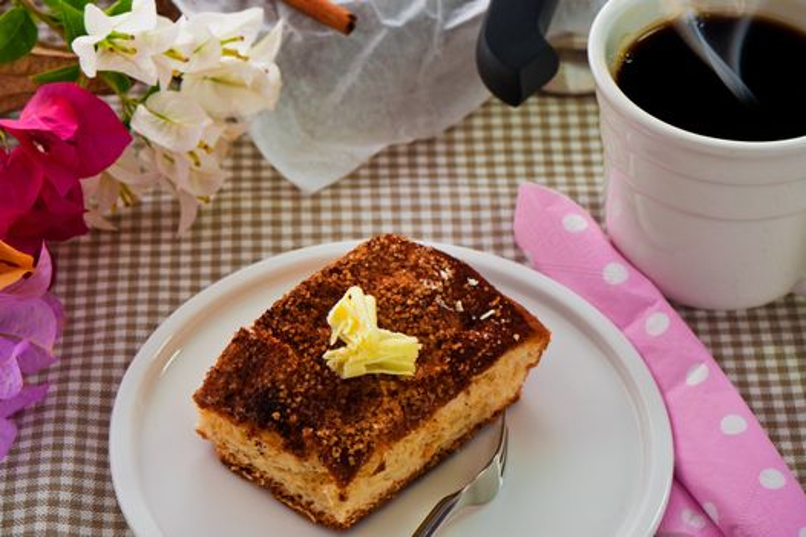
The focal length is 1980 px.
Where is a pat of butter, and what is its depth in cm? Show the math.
Position in the image: (366, 339)
Opposite edges: (331, 309), (409, 375)
Size in pixels = sqrt((409 - 331)^2 + (375 - 309)^2) = 102 px
Actual size ≈ 3.4 cm
Depth = focal length * actual size / size in pixels = 1980 * 3.4 / 102 = 66.0 cm
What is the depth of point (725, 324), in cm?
74.7
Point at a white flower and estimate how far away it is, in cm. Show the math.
Position in the image: (239, 82)
Opposite edges: (199, 103), (279, 46)
Size in pixels = sqrt((279 - 199)^2 + (103 - 46)^2) = 98 px
Actual size ≈ 3.6 cm
Depth = focal length * actual size / size in pixels = 1980 * 3.6 / 98 = 72.7 cm
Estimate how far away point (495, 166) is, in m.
0.809
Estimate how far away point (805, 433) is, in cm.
70.9
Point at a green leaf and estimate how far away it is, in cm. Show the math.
Position in the image: (57, 75)
Opposite edges: (31, 79), (78, 71)
Size in pixels = sqrt((78 - 31)^2 + (79 - 71)^2) = 48 px
Actual size ≈ 1.7 cm
Depth = focal length * actual size / size in pixels = 1980 * 1.7 / 48 = 70.1 cm
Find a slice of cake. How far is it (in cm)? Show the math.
Position in the image: (365, 413)
Opposite edges: (221, 456), (518, 306)
Size in pixels = sqrt((518 - 221)^2 + (456 - 306)^2) = 333 px
Actual size ≈ 11.2 cm
Depth = focal length * actual size / size in pixels = 1980 * 11.2 / 333 = 66.6 cm
